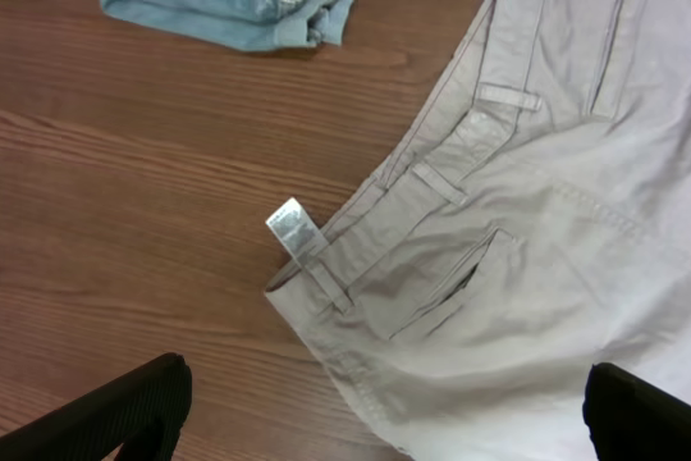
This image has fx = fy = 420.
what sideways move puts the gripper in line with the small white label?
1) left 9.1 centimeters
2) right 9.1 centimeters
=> 1) left 9.1 centimeters
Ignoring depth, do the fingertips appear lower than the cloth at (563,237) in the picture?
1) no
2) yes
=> 2) yes
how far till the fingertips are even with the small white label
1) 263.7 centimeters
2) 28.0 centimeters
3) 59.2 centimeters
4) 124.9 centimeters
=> 2) 28.0 centimeters
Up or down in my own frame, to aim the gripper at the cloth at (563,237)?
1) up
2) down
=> 2) down
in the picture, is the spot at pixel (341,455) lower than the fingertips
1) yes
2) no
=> 1) yes
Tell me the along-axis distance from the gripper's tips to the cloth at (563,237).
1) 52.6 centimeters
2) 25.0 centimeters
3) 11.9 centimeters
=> 2) 25.0 centimeters
